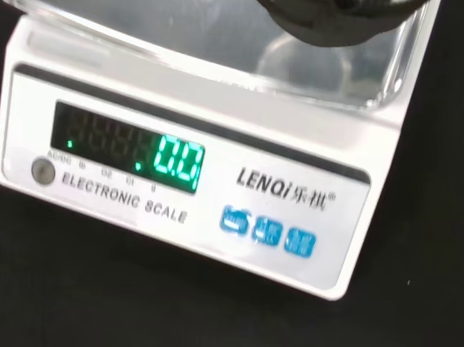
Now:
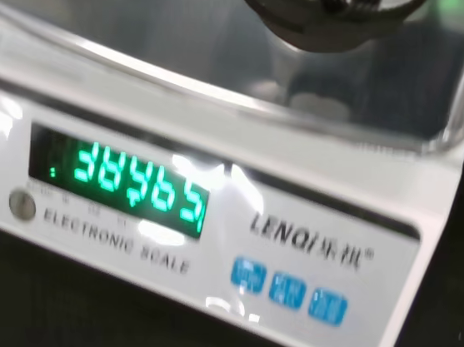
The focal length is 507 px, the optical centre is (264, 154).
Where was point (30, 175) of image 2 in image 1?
[51, 145]
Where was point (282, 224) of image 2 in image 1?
[263, 177]
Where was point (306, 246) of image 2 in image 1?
[282, 194]
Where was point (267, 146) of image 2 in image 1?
[251, 115]
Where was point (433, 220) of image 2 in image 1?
[380, 169]
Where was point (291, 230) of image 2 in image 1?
[270, 181]
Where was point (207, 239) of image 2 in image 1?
[201, 192]
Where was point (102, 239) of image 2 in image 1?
[113, 196]
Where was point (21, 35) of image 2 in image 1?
[48, 28]
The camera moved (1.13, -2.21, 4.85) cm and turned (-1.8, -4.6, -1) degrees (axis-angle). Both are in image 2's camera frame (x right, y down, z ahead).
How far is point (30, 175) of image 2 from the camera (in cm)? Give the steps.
In image 1: (51, 145)
Lens distortion: small
With the camera's turn undone = (51, 145) rotated by (1.8, 4.6, 1) degrees = (98, 126)
Disparity in x = 98 - 30 = 68 px
Pixels from centre = 98 - 264 = -166 px
Depth = (focal length * move right - pixels from centre * move ahead) / disparity = (507 * 1.13 - (-166) * 4.85) / 68 = (572.91 - (-805.1)) / 68 = 1378.01 / 68 = 20.3 cm
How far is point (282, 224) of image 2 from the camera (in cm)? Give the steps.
In image 1: (263, 177)
Lens distortion: small
With the camera's turn undone = (263, 177) rotated by (1.8, 4.6, 1) degrees = (304, 161)
Disparity in y = 161 - 224 = -63 px
Pixels from centre = 161 - 154 = 7 px
Depth = (focal length * move down - pixels from centre * move ahead) / disparity = (507 * (-2.21) - 7 * 4.85) / (-63) = (-1120.47 - 33.95) / (-63) = -1154.42 / (-63) = 18.3 cm
